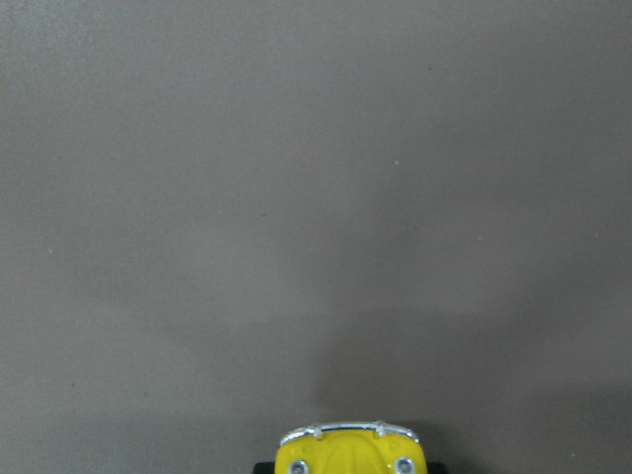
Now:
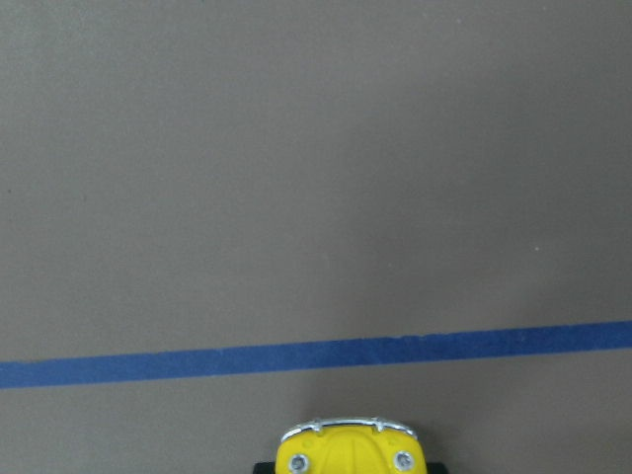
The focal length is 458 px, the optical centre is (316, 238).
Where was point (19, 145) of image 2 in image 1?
[74, 344]
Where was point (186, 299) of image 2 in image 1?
out of view
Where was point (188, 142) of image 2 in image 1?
[241, 347]
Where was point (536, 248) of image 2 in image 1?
[575, 454]
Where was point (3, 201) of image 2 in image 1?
[59, 396]
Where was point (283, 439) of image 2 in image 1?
moved
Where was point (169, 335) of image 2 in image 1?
out of view
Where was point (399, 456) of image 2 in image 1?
moved
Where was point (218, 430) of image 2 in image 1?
out of view
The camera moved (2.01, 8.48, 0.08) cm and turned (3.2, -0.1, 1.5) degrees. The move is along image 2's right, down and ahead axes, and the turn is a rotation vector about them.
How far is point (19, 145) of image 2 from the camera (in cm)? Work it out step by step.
In image 1: (74, 344)
Lens distortion: small
With the camera's turn undone = (74, 344) rotated by (-3.2, 0.1, -1.5) degrees = (75, 378)
Shift in y = 378 − 145 = 233 px
Pixels from centre = 378 − 238 = 140 px
Depth = (focal length × move down − pixels from centre × move ahead) / shift = (458 × 8.48 − 140 × 0.08) / 233 = (3883.84 − 11.2) / 233 = 3872.64 / 233 = 16.6 cm
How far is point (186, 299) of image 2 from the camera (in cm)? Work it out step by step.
In image 1: out of view, so can't triangulate
Estimated depth ≈ 16.9 cm
